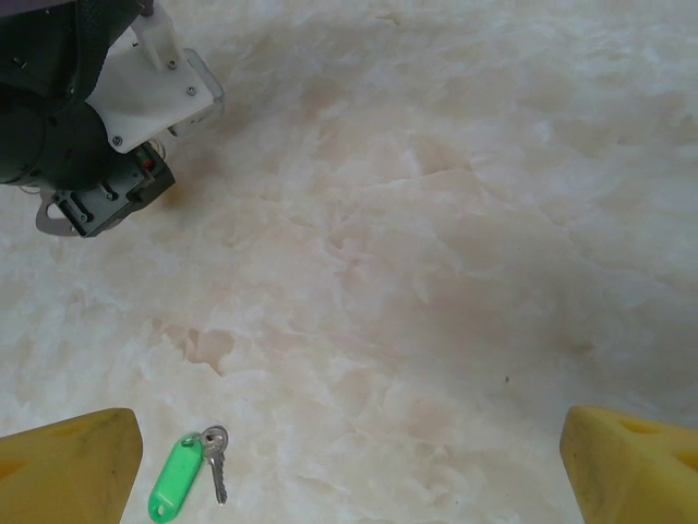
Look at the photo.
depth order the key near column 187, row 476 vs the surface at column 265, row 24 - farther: The surface at column 265, row 24.
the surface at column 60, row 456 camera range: 7.1 cm.
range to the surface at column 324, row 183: 31.2 cm.
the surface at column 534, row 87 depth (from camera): 28.8 cm.
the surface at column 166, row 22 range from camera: 24.7 cm.
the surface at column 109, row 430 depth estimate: 8.3 cm.
